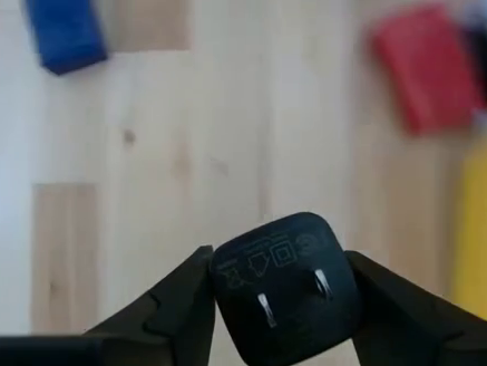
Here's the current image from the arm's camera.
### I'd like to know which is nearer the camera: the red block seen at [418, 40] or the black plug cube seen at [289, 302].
the black plug cube

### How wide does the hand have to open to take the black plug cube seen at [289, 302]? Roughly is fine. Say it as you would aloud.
thirty-three millimetres

